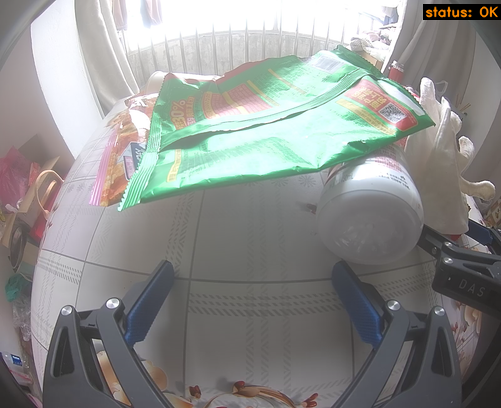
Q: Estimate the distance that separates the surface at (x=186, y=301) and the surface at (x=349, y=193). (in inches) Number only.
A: 4.3
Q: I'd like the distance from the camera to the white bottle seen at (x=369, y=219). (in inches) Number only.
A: 3.4
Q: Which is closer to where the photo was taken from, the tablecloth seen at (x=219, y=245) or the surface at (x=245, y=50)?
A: tablecloth seen at (x=219, y=245)
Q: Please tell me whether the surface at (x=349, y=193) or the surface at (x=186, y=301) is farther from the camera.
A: surface at (x=186, y=301)
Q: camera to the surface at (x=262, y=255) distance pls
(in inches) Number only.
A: 4.9
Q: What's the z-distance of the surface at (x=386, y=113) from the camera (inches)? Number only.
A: 3.8
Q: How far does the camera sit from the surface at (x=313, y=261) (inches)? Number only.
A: 4.8
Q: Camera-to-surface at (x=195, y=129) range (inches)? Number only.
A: 5.1
